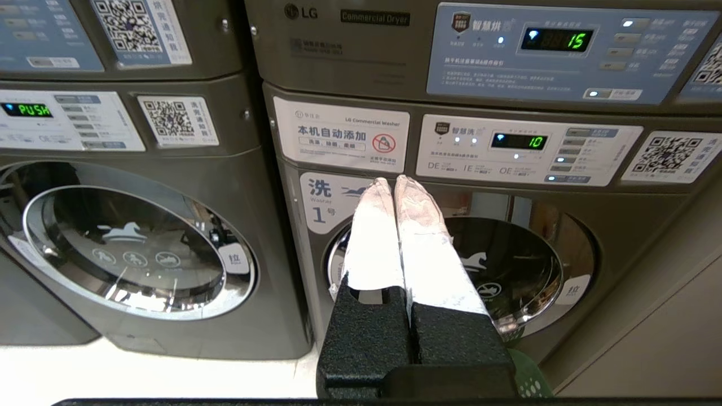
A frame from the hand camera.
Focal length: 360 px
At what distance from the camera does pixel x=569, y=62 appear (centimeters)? 41.3
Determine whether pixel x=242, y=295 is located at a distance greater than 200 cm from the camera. no
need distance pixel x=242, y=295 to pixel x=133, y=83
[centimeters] 55.9
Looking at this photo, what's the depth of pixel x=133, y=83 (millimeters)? 509
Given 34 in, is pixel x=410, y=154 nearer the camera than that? yes
